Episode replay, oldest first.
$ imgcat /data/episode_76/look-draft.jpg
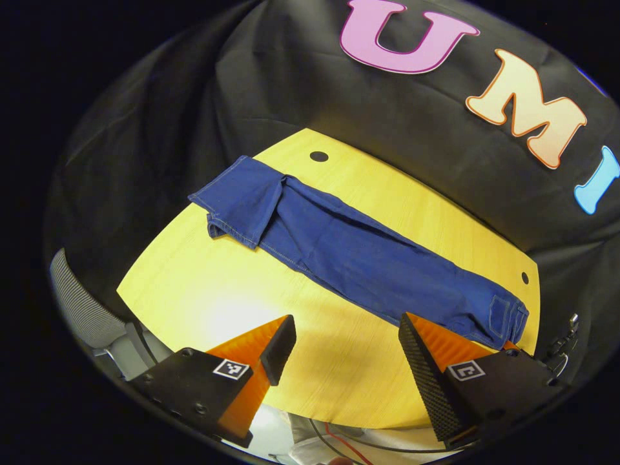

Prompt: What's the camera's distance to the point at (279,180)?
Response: 40.2 centimetres.

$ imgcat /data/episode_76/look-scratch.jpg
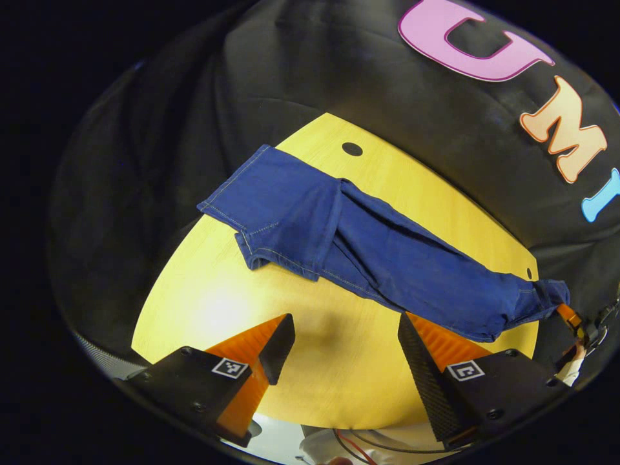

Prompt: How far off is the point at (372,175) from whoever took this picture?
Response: 43.4 centimetres.

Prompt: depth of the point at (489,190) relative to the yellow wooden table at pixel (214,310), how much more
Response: 20.2 centimetres.

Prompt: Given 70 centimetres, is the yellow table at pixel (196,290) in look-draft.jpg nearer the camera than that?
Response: Yes.

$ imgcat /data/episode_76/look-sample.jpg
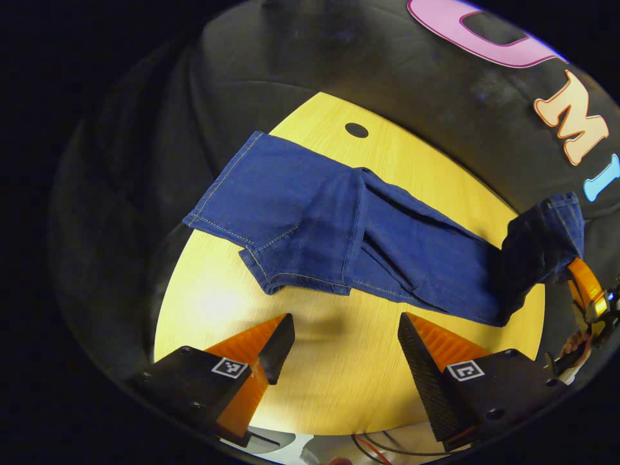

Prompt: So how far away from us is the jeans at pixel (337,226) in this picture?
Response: 24.1 centimetres.

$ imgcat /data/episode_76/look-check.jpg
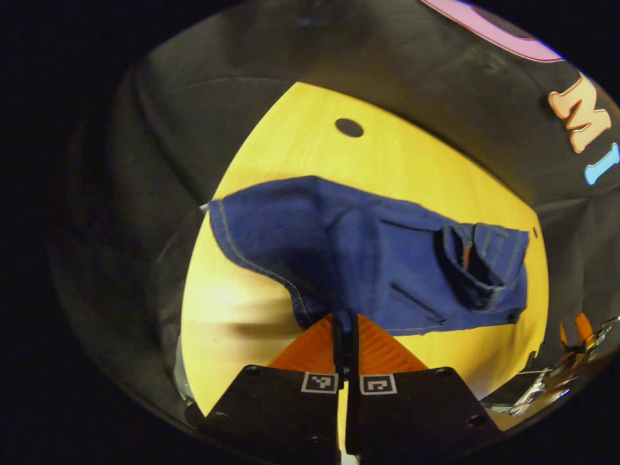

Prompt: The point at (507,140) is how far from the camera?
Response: 26.8 centimetres.

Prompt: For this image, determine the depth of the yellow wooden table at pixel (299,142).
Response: 26.5 centimetres.

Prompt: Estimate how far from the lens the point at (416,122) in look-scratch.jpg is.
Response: 40.5 centimetres.

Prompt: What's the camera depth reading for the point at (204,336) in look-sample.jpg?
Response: 18.0 centimetres.

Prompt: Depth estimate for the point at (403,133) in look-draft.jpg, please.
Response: 46.6 centimetres.

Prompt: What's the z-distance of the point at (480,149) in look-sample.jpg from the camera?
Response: 36.8 centimetres.

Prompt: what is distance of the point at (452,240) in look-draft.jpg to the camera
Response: 45.4 centimetres.

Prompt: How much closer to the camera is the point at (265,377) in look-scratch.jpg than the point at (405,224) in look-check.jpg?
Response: 15.2 centimetres.

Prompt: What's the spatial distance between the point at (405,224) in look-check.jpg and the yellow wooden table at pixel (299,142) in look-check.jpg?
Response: 19.1 centimetres.

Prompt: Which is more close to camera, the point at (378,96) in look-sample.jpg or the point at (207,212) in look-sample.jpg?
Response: The point at (207,212) in look-sample.jpg.

